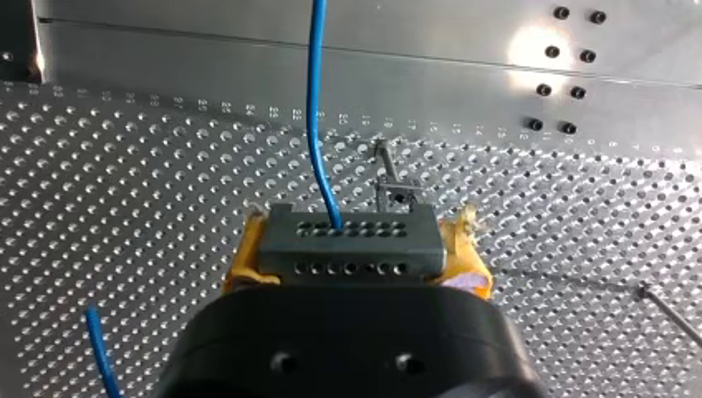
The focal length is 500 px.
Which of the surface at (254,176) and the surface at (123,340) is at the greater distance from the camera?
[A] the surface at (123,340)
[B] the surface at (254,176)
A
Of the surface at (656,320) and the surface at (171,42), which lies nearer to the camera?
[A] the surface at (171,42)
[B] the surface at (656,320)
A
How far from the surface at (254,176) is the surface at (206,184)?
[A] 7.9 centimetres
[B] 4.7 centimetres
B
